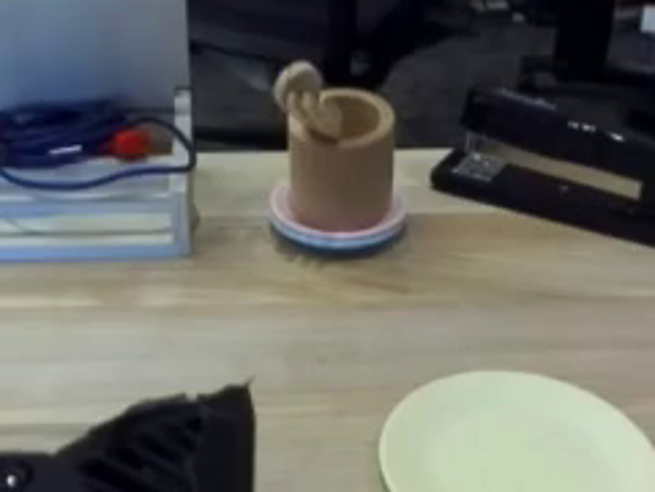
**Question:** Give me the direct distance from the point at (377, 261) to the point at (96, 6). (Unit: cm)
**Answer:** 21.4 cm

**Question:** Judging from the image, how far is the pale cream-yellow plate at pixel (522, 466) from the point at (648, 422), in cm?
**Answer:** 7.0 cm

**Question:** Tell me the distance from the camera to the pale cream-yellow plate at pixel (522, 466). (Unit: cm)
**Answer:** 41.8 cm

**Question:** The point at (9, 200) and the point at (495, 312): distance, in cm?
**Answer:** 27.5 cm

